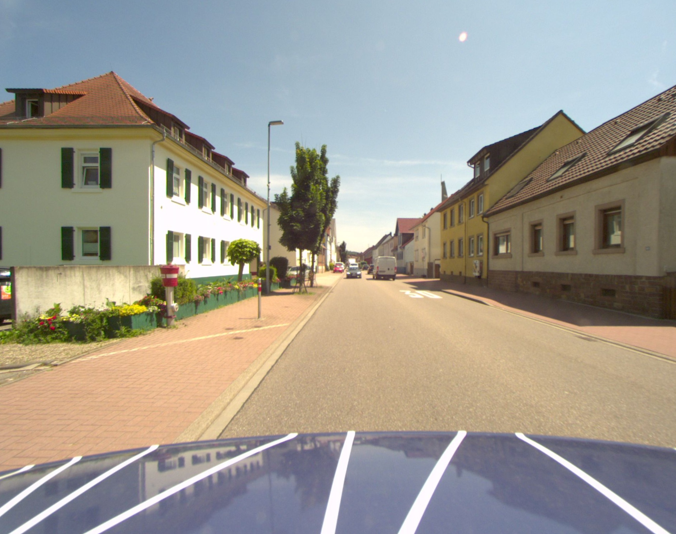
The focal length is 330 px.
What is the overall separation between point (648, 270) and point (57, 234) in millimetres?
22772

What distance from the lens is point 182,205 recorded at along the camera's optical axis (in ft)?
59.4

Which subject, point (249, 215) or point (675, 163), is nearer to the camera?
point (675, 163)

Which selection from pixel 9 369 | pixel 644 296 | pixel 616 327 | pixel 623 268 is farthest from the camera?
pixel 623 268

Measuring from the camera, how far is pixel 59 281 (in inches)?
322

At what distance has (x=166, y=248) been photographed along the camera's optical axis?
54.8ft

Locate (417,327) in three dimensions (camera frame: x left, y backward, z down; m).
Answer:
(-2.07, -8.36, 1.57)

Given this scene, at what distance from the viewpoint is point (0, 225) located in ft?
51.7

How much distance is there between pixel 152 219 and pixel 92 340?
10579 millimetres

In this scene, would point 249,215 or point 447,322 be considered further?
point 249,215

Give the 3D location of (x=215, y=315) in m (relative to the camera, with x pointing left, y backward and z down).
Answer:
(3.63, -9.97, 1.47)

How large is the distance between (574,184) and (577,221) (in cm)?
145

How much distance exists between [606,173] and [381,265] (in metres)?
23.2

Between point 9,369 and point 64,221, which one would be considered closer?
point 9,369

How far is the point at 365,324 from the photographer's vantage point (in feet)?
29.4

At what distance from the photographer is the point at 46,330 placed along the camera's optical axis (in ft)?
21.7

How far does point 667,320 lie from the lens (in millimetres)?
8579

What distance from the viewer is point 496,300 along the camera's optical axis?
14.1 m

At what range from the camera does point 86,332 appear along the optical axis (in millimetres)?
6455

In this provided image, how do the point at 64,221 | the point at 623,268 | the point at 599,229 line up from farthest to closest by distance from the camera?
the point at 64,221 > the point at 599,229 > the point at 623,268

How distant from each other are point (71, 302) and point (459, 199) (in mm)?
23566

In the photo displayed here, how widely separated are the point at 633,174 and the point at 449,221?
19.2 meters

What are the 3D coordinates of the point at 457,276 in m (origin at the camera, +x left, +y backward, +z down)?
(-9.85, -26.52, 0.76)
